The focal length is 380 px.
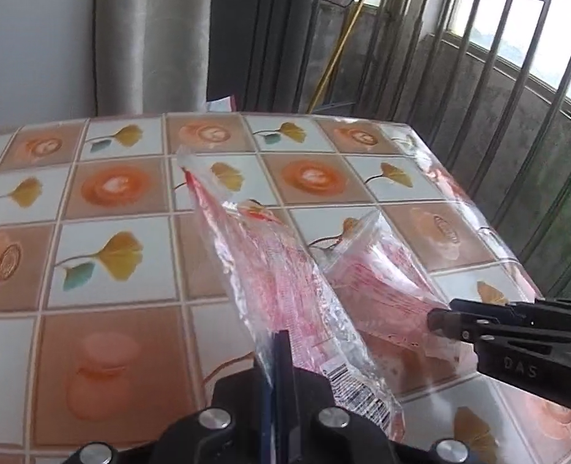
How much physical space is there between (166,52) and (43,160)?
1.735 feet

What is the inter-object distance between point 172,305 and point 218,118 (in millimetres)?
286

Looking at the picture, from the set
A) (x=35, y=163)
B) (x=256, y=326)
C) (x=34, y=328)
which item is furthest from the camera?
(x=35, y=163)

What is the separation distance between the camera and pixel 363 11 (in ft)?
4.596

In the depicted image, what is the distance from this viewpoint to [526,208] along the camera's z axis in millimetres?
945

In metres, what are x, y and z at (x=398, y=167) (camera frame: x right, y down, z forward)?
(0.136, -0.078, 0.433)

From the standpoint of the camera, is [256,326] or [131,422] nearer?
[256,326]

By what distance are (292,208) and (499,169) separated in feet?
3.178

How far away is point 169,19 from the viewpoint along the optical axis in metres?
0.708

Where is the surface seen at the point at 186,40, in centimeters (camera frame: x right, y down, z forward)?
(-21.4, -43.3, 74.4)

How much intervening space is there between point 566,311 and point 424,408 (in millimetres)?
108

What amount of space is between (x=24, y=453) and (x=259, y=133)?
1.293ft

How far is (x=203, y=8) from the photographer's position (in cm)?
71.5

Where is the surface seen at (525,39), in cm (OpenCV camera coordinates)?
(70.2, -56.9, 82.6)

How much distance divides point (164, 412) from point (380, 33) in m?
1.703

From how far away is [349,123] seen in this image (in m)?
0.507

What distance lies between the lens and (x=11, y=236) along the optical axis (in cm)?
24.5

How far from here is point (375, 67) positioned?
1559 millimetres

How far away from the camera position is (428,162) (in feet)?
1.531

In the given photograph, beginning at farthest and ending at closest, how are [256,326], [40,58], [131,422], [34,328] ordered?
[40,58]
[34,328]
[131,422]
[256,326]

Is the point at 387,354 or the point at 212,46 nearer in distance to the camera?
the point at 387,354

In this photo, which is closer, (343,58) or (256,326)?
(256,326)

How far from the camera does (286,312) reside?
13.3cm
